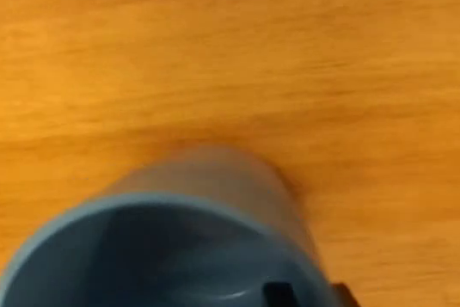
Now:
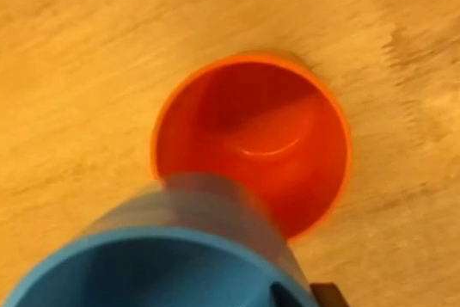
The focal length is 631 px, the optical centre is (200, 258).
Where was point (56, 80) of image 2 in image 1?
out of view
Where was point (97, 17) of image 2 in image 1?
out of view
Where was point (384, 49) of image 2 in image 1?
out of view
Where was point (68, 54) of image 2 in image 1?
out of view
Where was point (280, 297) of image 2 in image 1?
on the gripper
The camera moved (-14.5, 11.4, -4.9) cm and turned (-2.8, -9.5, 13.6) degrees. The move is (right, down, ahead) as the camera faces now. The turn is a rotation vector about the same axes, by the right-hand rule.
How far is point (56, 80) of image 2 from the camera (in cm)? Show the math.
In image 1: out of view, so can't triangulate
Depth ≈ 32.7 cm
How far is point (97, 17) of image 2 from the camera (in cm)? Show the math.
In image 1: out of view, so can't triangulate
Depth ≈ 30.9 cm
